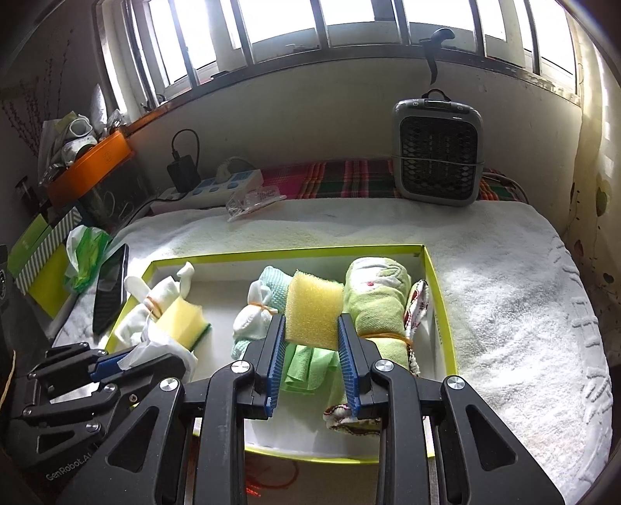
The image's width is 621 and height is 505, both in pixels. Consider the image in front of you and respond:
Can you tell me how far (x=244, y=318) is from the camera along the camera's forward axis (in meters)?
0.146

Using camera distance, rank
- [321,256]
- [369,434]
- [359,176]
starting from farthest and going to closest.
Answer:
[359,176], [321,256], [369,434]

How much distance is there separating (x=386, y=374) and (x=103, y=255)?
0.492 meters

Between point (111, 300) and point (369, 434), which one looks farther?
point (111, 300)

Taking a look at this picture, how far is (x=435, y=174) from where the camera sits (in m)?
0.242

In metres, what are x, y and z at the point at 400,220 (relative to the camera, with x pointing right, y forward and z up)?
(0.105, 0.257, 0.046)

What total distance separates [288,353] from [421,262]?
12.1 centimetres

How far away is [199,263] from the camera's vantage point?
0.720 feet

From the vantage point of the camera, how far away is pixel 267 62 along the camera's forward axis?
31.1cm

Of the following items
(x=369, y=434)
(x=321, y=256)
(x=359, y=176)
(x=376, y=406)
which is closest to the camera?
(x=376, y=406)

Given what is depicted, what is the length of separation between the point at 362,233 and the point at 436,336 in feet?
0.455

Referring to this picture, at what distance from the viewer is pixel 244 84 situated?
342 millimetres

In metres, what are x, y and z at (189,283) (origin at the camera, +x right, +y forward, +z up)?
(-0.113, 0.206, -0.021)

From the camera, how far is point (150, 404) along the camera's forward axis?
0.176 feet

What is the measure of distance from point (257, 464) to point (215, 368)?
81mm

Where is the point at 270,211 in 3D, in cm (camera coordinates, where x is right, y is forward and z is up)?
(-5.0, 30.8, 6.5)

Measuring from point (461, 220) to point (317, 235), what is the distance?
168mm

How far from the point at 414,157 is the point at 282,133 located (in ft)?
0.874

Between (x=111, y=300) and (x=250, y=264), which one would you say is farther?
(x=111, y=300)

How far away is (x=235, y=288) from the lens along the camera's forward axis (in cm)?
21.9

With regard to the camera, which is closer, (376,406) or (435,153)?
(376,406)

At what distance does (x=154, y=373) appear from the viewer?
0.326 feet

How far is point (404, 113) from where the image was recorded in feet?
0.713
